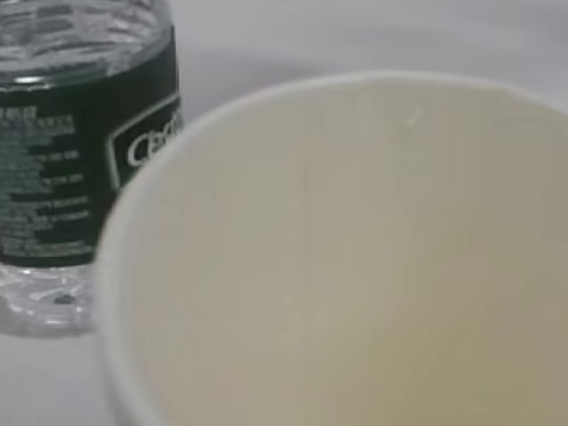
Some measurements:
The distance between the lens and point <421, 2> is 17.3 inches.
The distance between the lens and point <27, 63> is 7.5 inches.
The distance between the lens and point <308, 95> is 4.2 inches.
